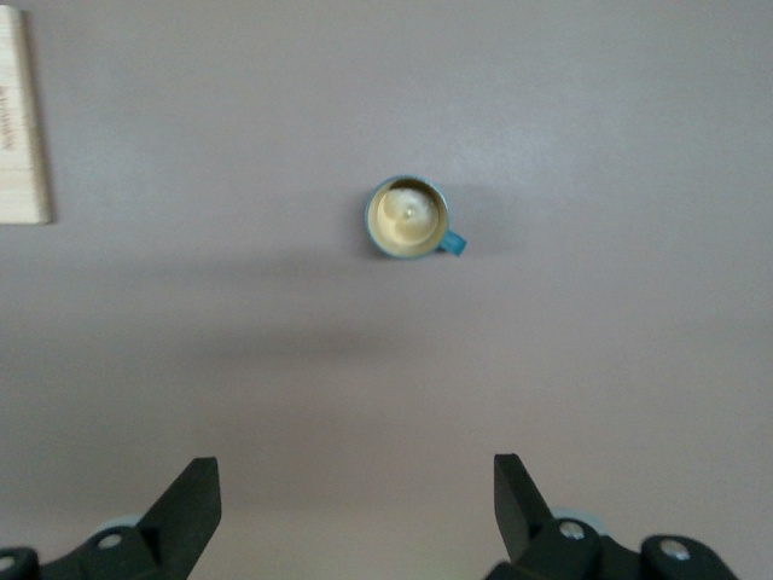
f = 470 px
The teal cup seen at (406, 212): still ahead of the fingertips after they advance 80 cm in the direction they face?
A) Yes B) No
B

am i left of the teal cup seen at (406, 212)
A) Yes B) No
A

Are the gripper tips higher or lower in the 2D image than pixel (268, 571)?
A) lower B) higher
B

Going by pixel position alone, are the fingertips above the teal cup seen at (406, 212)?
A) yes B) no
B

